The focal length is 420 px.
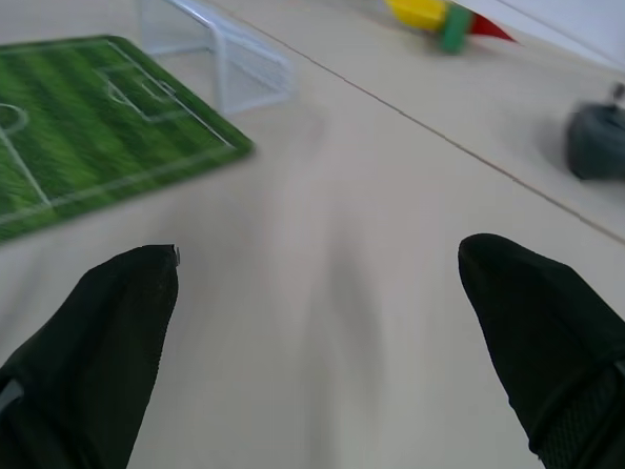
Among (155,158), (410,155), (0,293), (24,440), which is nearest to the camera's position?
(24,440)

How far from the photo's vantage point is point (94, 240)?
7.30 inches

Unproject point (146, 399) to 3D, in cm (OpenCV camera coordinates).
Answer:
(-3.2, 3.2, 8.0)

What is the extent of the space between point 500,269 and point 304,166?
0.608 feet

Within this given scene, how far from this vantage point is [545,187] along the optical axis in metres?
0.284

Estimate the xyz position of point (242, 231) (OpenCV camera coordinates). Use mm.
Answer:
(-35, -2, 205)

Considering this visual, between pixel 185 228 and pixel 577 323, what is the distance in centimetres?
17.1

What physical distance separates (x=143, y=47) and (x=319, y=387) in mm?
320

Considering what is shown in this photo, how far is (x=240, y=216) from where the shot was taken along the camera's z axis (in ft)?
0.701

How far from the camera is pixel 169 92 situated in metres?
0.294

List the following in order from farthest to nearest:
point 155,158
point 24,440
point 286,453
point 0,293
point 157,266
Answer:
point 155,158, point 0,293, point 286,453, point 157,266, point 24,440

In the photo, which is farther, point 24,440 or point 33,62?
point 33,62

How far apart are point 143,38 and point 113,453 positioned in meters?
0.373

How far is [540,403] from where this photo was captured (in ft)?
0.238

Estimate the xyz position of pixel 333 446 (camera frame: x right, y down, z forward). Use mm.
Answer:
(7, 70, 138)

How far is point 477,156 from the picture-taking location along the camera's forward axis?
30.2 cm

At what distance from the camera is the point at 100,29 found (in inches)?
13.79

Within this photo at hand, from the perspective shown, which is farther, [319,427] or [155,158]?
[155,158]

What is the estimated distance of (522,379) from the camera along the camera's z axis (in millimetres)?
78

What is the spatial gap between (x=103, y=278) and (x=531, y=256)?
0.081 meters

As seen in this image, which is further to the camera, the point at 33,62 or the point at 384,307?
the point at 33,62

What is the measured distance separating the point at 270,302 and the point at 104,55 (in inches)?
10.40

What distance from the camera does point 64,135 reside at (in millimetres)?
237
